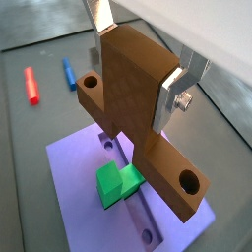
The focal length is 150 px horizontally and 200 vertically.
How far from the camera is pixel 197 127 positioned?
1.380 feet

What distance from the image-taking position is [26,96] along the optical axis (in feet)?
1.36

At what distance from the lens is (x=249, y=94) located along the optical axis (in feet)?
1.36

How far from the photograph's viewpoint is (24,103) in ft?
1.32

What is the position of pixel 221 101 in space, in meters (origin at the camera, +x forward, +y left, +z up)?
(0.452, -0.290, 0.056)

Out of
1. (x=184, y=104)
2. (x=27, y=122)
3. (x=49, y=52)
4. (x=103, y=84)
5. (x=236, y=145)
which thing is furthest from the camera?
(x=49, y=52)

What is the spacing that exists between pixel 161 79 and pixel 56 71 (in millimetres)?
439

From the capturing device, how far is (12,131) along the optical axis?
0.36m

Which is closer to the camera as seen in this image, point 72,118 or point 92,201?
point 92,201

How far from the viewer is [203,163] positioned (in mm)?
372

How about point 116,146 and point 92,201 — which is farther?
point 116,146

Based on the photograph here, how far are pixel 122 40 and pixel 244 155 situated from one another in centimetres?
42.4

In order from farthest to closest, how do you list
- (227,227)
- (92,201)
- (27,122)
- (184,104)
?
(27,122) > (227,227) > (92,201) > (184,104)

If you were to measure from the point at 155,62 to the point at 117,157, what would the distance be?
0.736 feet

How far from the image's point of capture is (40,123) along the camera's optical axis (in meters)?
0.38

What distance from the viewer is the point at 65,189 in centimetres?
26.2

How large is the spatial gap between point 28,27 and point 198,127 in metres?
0.57

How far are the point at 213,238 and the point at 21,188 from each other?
1.273ft

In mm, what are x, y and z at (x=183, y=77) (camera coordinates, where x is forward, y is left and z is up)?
(95, -38, 23)

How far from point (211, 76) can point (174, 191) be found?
431 millimetres

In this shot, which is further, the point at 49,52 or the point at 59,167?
the point at 49,52

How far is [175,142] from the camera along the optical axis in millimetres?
392

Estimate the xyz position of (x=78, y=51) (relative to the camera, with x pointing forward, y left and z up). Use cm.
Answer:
(52.1, 15.2, 19.2)
